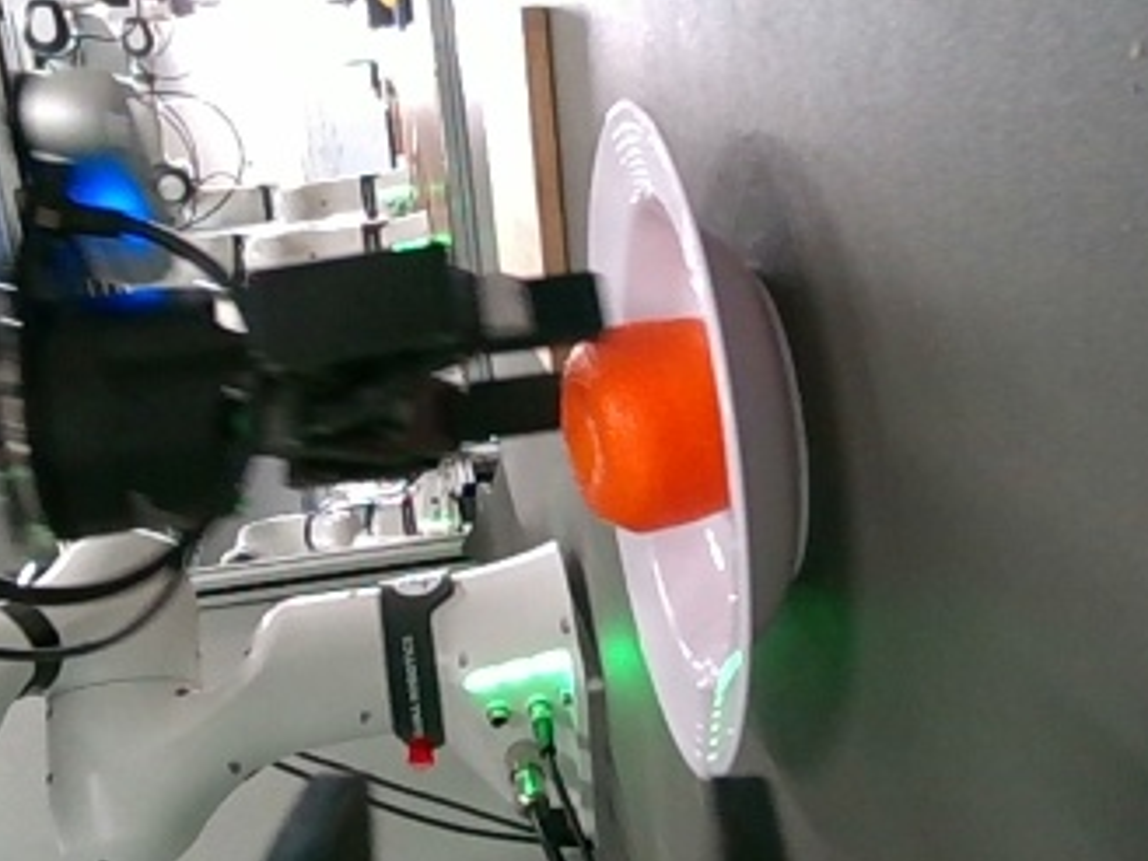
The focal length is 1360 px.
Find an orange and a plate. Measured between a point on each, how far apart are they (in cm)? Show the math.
Orange: pixel (642, 428), depth: about 39.4 cm
Plate: pixel (705, 579), depth: about 48.5 cm
Offset across the image: about 6.2 cm
Depth offset = 48.5 - 39.4 = 9.1 cm
Total distance = sqrt(offset across the image^2 + depth offset^2) = sqrt(6.2^2 + 9.1^2) = 11.0 cm
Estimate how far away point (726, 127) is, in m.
0.442
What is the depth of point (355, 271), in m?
0.407
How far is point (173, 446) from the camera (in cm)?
40.9
